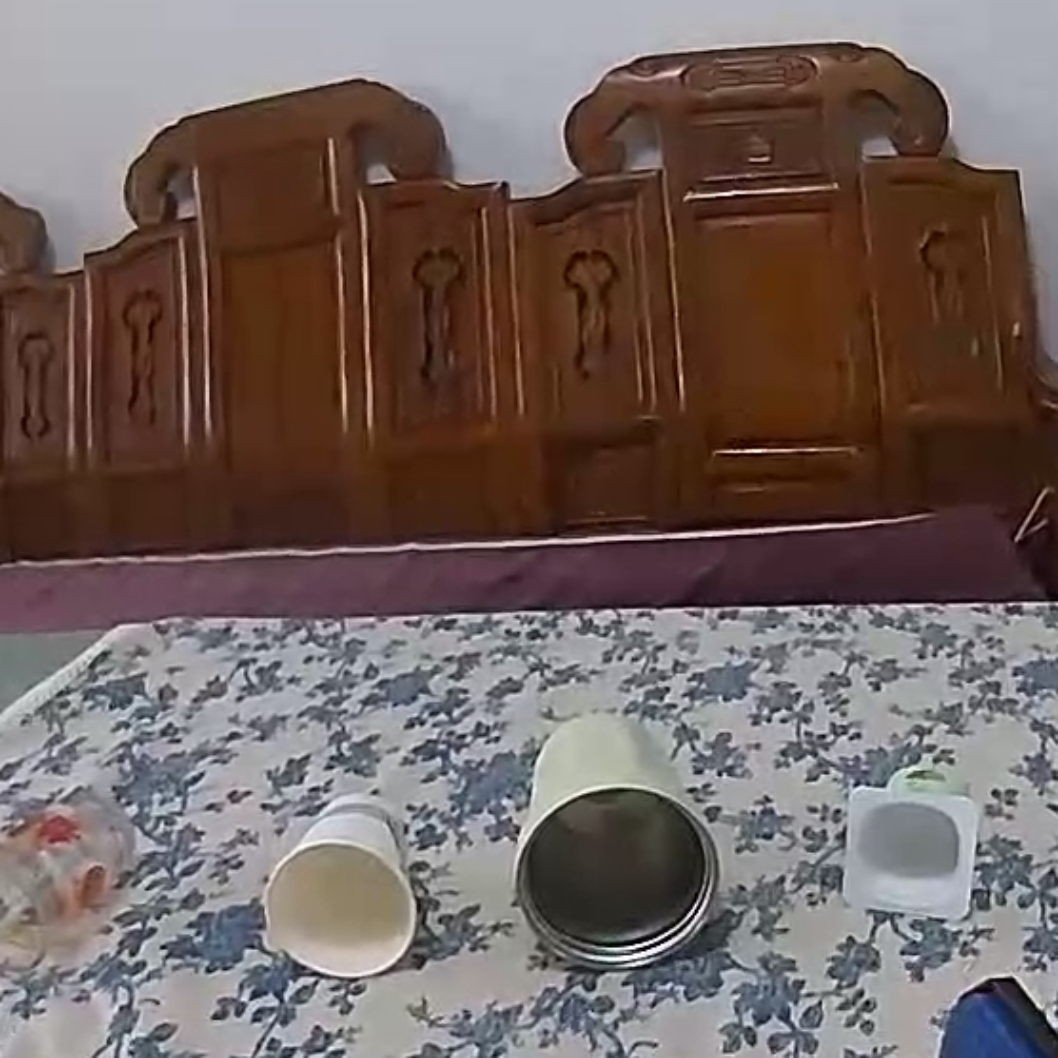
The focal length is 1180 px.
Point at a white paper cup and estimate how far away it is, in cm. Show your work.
Location: (339, 910)
Edge pixels: (267, 885), (410, 885)
Size in pixels = 410 - 267 = 143 px
Real size: about 6.6 cm
Depth = focal length * real size / size in pixels = 1180 * 6.6 / 143 = 54.5 cm
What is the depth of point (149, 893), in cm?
63.7
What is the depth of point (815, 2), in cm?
136.7
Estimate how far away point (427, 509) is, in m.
1.64
